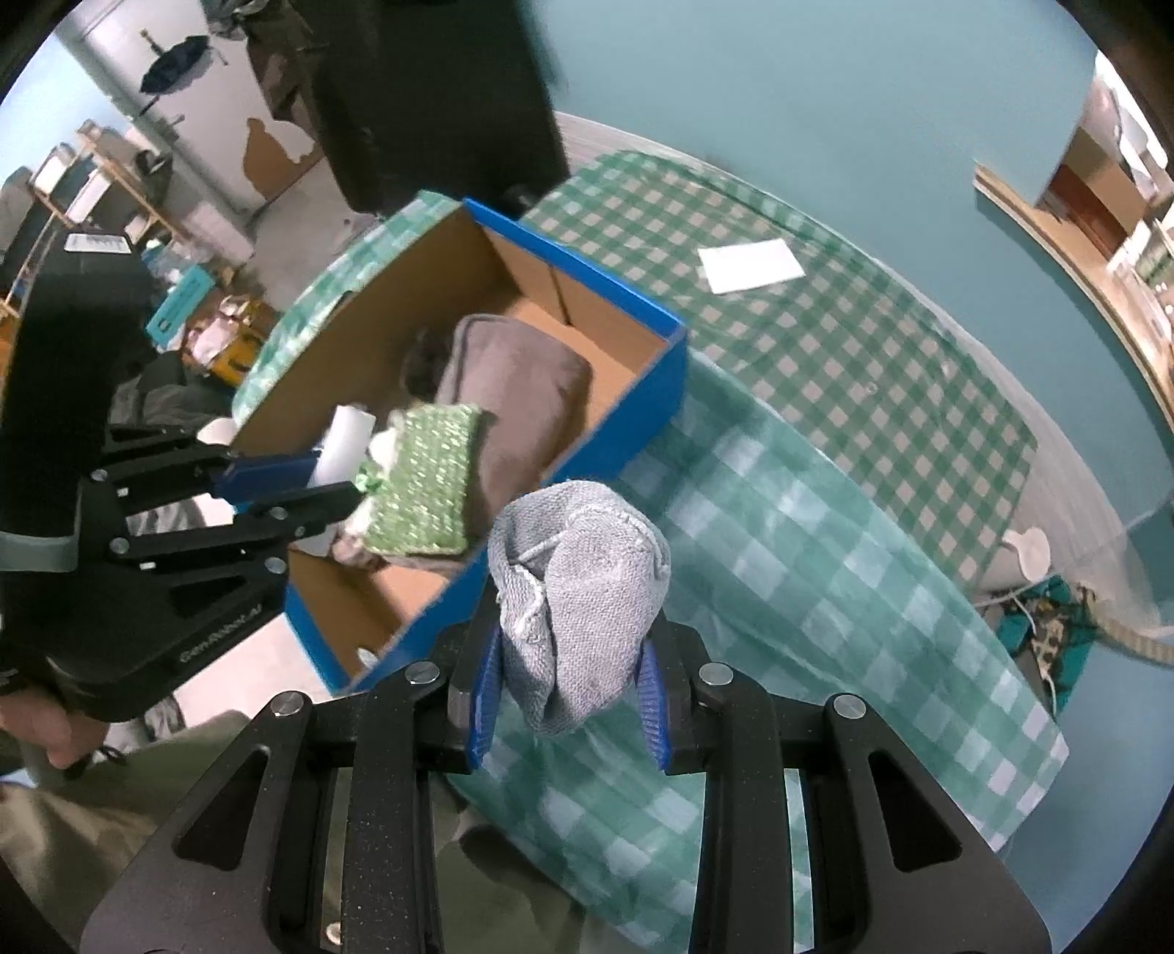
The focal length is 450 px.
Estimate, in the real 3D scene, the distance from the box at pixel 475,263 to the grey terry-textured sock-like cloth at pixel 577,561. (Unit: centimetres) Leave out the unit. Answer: 35.3
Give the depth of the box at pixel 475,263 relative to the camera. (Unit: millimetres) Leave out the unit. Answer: 372
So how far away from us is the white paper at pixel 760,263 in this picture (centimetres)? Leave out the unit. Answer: 74.0
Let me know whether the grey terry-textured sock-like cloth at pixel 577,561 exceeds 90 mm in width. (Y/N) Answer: N.
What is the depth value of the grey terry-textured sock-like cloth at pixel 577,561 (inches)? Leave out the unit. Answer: 4.0
